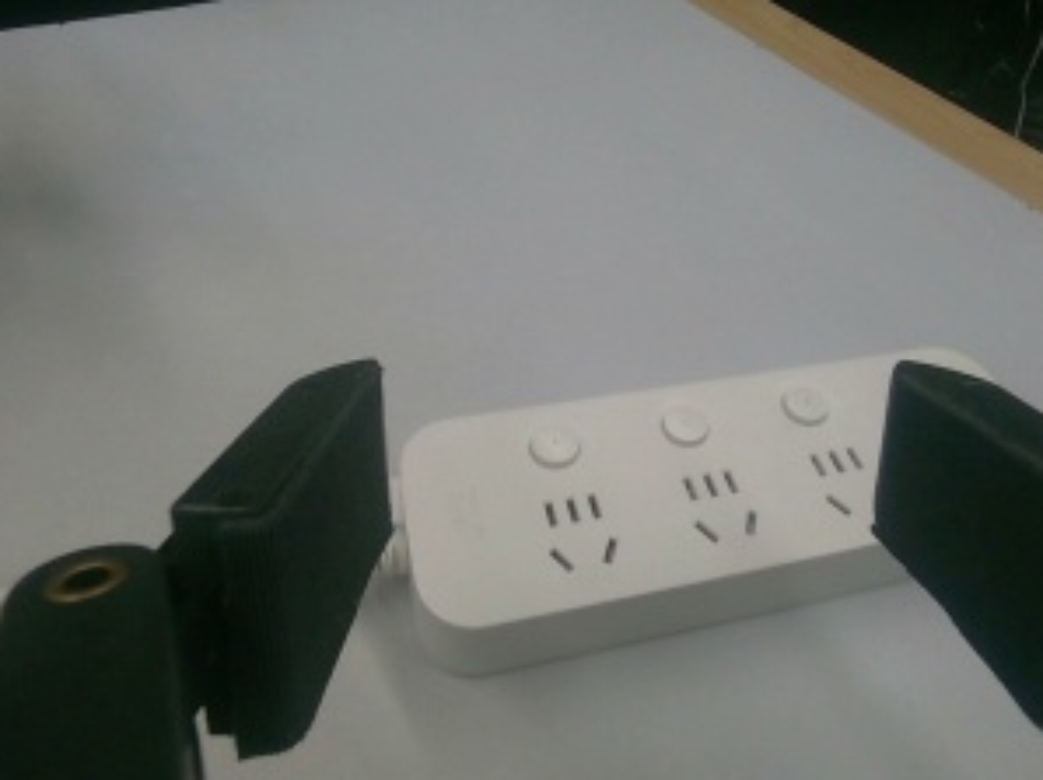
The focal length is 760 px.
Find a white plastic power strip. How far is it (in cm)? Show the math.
Pixel: (649, 512)
Opposite edges: (682, 385), (718, 620)
Size in the image = sqrt((718 - 682)^2 + (620 - 385)^2) = 238 px
True size ≈ 7.3 cm
Distance from the camera = focal length * true size / size in the image = 760 * 7.3 / 238 = 23.3 cm
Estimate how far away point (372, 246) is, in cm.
33.3
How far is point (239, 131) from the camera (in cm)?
38.5
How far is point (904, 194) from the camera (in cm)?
39.4
